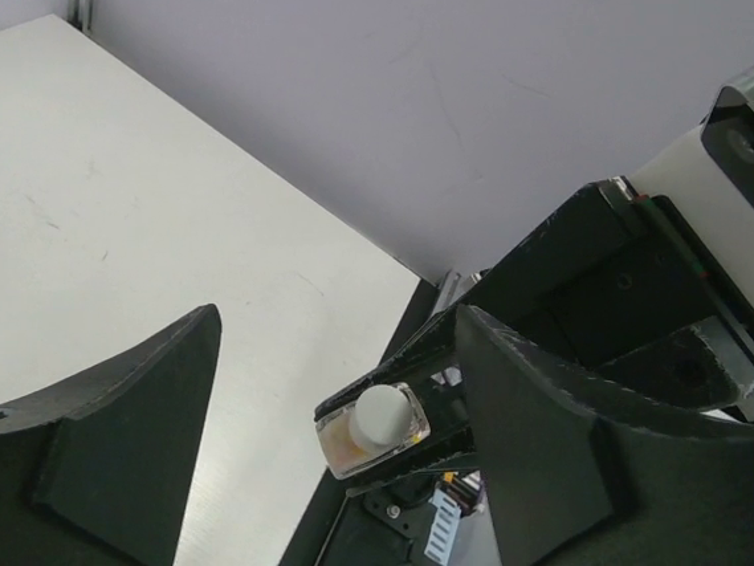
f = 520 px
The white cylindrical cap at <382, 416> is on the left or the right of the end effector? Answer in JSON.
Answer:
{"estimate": "right"}
